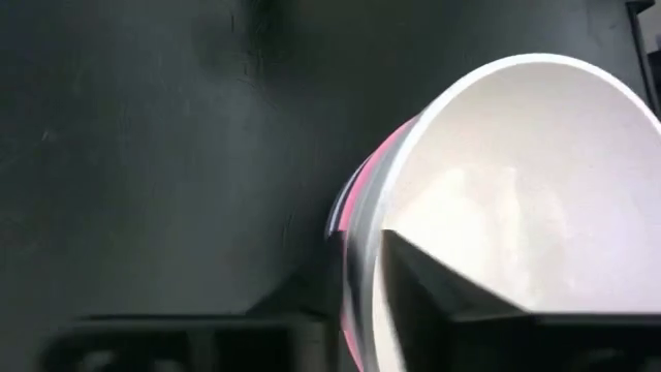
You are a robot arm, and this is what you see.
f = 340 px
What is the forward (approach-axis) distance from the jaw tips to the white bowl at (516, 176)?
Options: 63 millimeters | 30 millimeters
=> 63 millimeters
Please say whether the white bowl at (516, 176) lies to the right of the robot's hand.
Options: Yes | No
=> Yes
